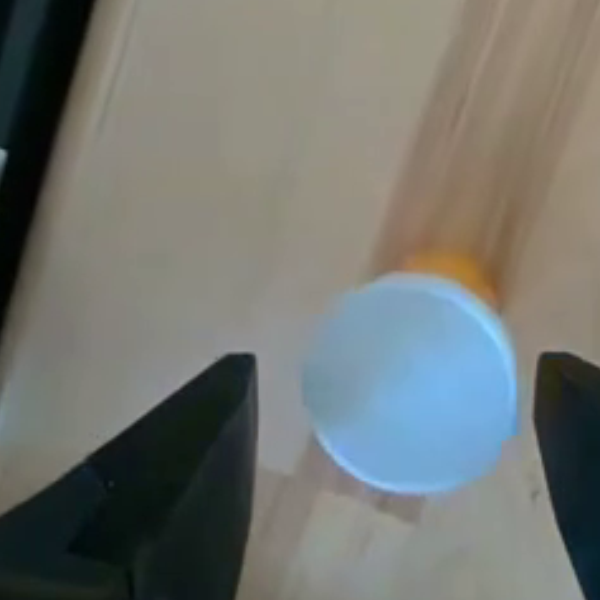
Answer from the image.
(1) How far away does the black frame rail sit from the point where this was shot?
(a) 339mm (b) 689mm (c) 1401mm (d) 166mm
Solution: (d)
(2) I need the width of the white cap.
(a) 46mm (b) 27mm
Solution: (b)
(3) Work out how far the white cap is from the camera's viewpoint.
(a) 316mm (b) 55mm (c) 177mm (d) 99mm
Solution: (d)
